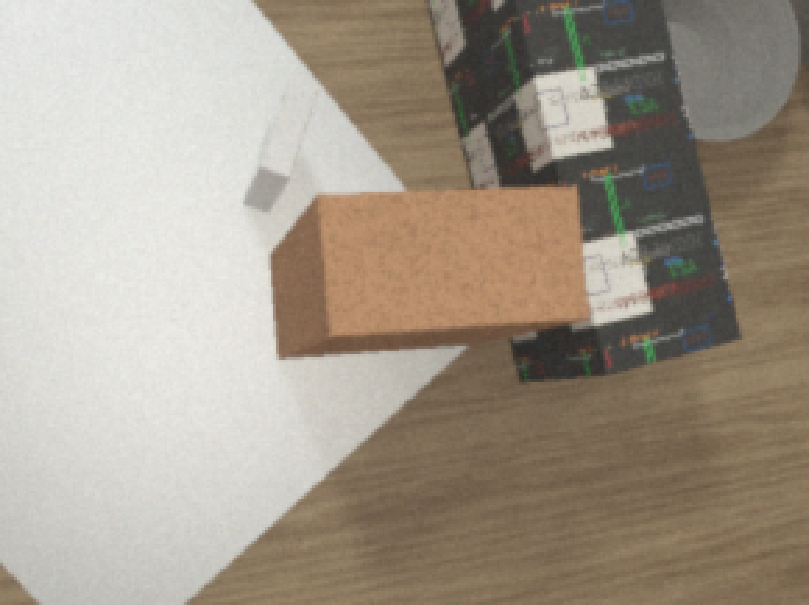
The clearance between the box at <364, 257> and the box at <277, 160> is 0.8in.
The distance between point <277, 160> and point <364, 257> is 3.3in.
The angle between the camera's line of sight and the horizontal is 74 deg.
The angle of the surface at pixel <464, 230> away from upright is 90 deg.
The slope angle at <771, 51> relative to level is 49 deg.
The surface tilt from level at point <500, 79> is 90 deg.
